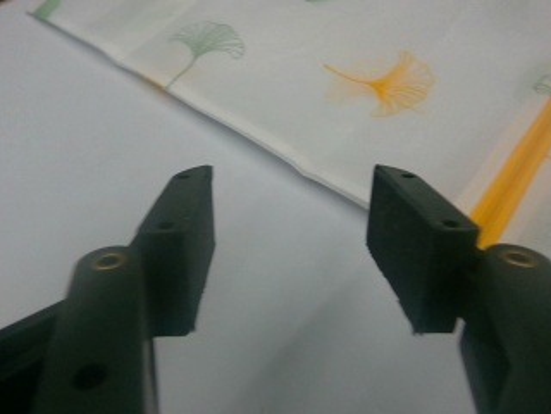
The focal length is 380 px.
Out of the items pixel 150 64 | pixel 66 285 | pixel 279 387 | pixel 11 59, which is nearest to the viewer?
pixel 279 387

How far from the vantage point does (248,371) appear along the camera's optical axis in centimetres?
13.1

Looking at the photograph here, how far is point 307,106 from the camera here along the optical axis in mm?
210

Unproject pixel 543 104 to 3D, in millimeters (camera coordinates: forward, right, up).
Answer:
(195, 139, 53)

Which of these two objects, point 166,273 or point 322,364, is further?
point 322,364

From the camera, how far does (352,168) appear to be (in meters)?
0.18

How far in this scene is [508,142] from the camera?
0.18 meters

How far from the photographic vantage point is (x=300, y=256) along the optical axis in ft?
0.52

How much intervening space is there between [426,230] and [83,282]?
0.225 ft

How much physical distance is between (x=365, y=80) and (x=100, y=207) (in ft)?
0.53

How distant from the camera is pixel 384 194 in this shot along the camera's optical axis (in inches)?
3.92

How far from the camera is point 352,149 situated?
0.19 m

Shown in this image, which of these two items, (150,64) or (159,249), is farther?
(150,64)

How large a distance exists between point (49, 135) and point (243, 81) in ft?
0.40

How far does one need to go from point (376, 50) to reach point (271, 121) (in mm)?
88

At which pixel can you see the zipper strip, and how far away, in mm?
(541, 137), 182 mm

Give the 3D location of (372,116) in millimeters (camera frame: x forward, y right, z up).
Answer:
(201, 52, 48)

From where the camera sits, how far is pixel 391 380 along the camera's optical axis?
0.411ft
